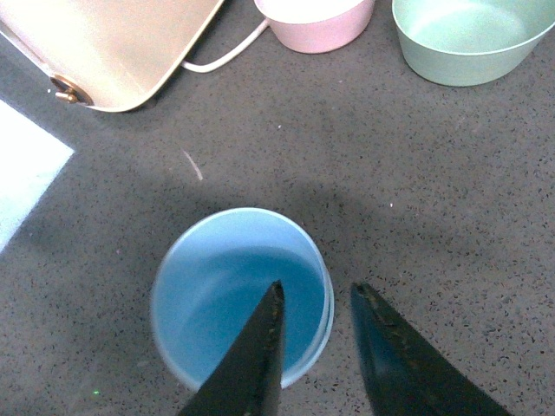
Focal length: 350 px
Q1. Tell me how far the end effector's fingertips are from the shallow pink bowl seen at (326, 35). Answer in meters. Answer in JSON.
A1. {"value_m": 0.270}

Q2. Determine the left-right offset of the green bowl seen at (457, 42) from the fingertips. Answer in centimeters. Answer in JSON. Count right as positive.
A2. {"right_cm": 14.4}

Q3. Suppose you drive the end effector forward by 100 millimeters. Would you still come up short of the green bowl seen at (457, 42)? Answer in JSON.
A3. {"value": true}

